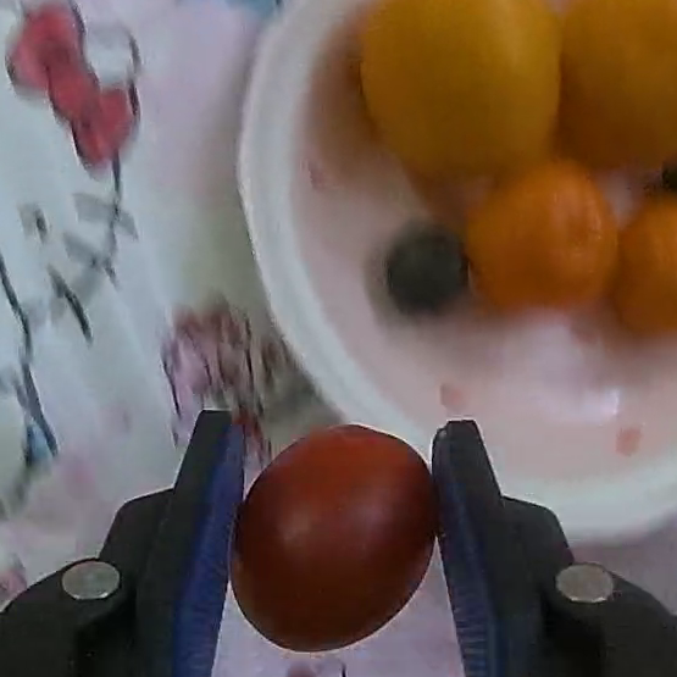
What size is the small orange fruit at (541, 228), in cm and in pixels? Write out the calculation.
Physical span: about 3.7 cm
Opposite edges: (537, 166), (546, 306)
Span in the image = sqrt((546 - 537)^2 + (306 - 166)^2) = 140 px
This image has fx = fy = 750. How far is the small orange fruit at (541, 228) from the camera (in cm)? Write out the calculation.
Distance from the camera = focal length * physical span / span in the image = 750 * 3.7 / 140 = 19.8 cm
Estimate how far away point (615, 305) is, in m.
0.222
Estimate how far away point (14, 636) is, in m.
0.065
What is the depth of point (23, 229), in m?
0.172
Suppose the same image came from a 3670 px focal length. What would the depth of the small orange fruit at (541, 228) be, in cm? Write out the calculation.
Distance from the camera = focal length * physical span / span in the image = 3670 * 3.7 / 140 = 97.0 cm
